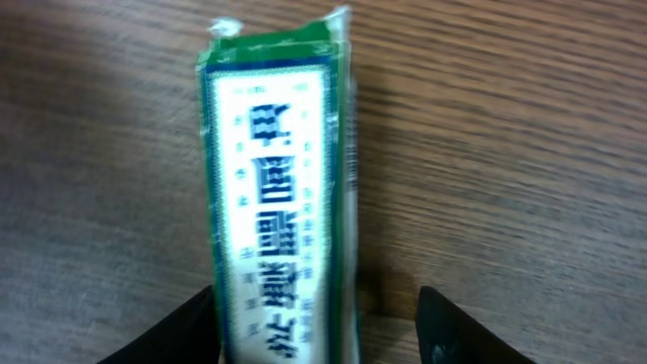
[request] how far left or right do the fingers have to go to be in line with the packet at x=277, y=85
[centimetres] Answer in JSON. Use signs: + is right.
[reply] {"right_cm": -0.7}
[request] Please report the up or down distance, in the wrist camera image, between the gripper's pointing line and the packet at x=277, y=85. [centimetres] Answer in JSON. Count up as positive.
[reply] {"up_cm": 6.2}
